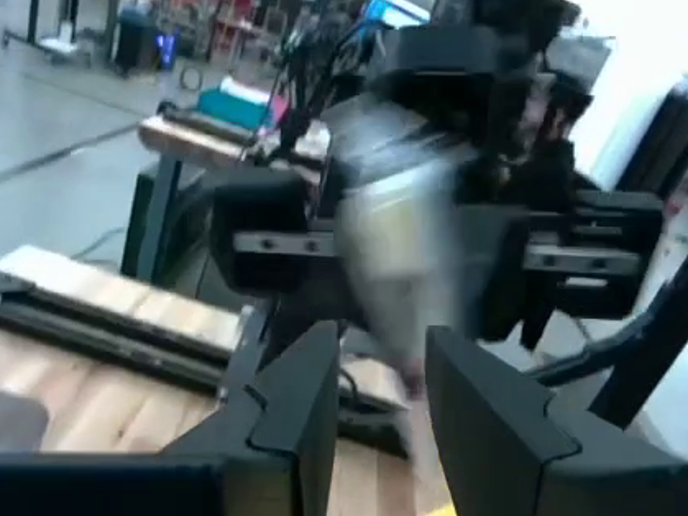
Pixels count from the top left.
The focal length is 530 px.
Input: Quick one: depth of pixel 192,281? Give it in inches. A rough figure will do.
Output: Pixel 192,281 appears at a camera distance of 84 in.
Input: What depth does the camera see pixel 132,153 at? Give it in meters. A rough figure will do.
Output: Looking through the camera, pixel 132,153 is about 3.89 m away.
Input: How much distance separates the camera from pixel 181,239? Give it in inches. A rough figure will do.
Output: In this image, the depth of pixel 181,239 is roughly 84 in.
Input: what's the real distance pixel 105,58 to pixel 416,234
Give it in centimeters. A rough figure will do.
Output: Between pixel 105,58 and pixel 416,234, the distance is 604 cm.
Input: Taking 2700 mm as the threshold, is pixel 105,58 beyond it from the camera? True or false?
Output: true
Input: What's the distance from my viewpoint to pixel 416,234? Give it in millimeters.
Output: Pixel 416,234 has a depth from the camera of 194 mm.
